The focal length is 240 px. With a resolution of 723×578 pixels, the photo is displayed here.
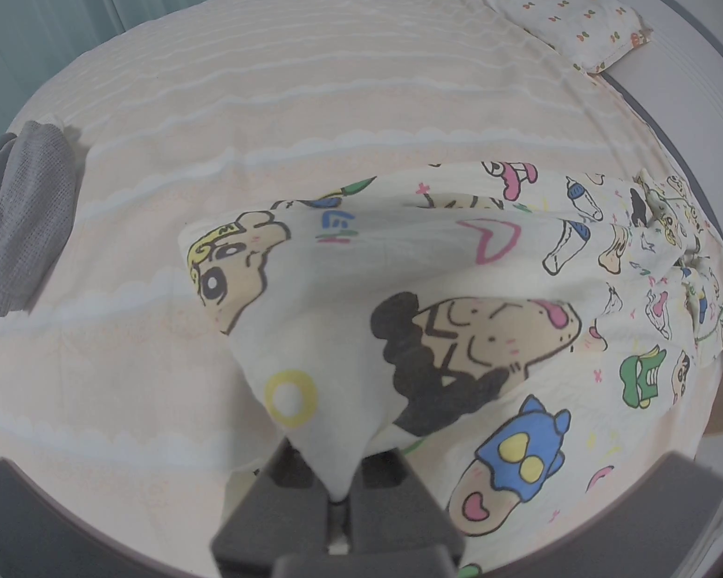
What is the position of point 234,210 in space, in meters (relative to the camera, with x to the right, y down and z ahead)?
(-0.067, -0.042, 0.113)

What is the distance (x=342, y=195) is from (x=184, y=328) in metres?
0.11

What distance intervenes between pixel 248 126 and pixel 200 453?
19.4cm

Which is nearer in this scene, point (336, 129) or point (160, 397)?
point (160, 397)

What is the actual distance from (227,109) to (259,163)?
0.08 m

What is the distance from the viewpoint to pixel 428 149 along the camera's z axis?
0.462 feet

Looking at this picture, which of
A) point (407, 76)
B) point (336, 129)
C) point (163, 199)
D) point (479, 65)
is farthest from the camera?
point (479, 65)

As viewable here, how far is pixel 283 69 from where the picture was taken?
0.17 metres

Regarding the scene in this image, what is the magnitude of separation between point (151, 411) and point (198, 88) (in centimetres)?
26.5

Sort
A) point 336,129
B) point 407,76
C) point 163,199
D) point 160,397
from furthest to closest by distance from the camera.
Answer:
point 407,76 > point 336,129 > point 163,199 > point 160,397

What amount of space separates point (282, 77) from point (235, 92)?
45 millimetres

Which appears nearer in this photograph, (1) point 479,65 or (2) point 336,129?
(2) point 336,129

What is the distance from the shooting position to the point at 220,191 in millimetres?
116

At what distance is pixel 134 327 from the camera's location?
0.09 meters

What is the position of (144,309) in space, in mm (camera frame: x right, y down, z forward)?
(-106, 13, 91)

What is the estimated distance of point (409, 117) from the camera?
15.1 centimetres

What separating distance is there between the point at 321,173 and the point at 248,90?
12.8 cm

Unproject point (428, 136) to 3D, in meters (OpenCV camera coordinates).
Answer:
(0.048, -0.103, 0.145)

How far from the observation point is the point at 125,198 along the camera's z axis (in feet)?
0.35

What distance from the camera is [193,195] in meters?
0.11

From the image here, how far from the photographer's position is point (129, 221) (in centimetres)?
10.4

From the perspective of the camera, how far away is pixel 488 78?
0.20 metres

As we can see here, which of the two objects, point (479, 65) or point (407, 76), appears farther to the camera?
point (479, 65)
